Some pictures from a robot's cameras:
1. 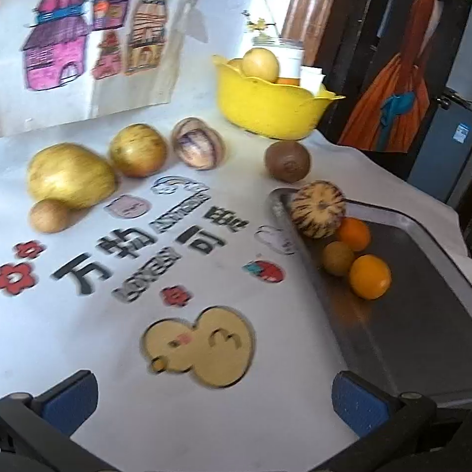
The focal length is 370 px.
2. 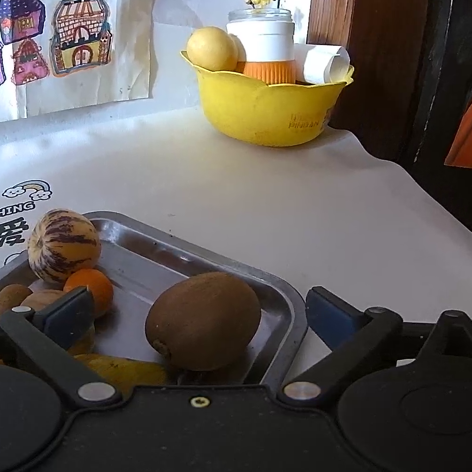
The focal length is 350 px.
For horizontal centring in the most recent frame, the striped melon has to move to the right.
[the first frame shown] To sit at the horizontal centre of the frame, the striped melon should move left.
